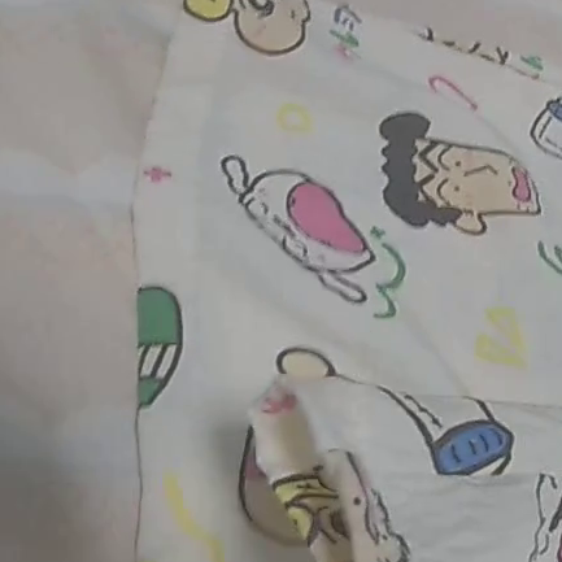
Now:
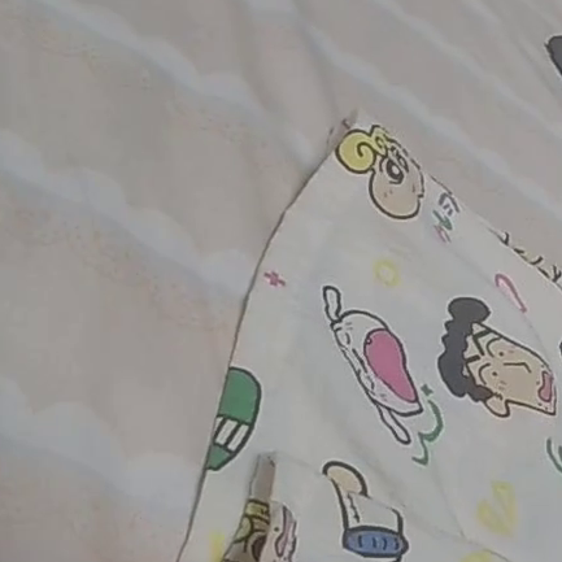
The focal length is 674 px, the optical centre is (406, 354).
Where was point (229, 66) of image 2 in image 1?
out of view
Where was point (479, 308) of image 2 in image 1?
[416, 120]
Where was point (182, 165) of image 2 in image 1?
[24, 90]
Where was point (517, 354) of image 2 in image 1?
[477, 159]
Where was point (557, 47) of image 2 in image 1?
out of view
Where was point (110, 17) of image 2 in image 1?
out of view
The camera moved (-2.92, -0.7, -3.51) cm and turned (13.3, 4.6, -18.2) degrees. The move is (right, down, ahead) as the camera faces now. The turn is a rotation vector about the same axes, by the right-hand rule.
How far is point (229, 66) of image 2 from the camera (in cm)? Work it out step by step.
Match in image 1: out of view, so can't triangulate
Depth ≈ 26.3 cm
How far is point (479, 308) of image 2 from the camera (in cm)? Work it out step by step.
Match in image 1: (416, 120)
Lens distortion: too large to triangulate
Depth ≈ 28.9 cm
